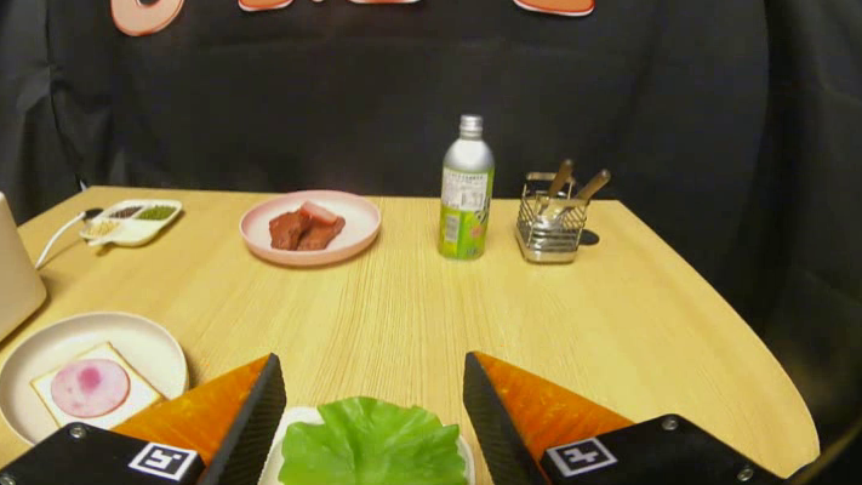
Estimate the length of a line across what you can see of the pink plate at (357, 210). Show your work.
Physical span ~ 20.0 cm
Edges: (240, 228), (378, 228)
Apparent span = 378 - 240 = 138 px
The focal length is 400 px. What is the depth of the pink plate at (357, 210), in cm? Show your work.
Distance = focal length * physical span / apparent span = 400 * 20.0 / 138 = 58.0 cm
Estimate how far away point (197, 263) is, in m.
0.478
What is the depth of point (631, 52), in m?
0.588
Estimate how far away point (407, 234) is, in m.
0.545
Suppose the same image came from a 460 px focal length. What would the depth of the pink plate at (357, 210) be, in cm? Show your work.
Distance = focal length * physical span / apparent span = 460 * 20.0 / 138 = 66.7 cm
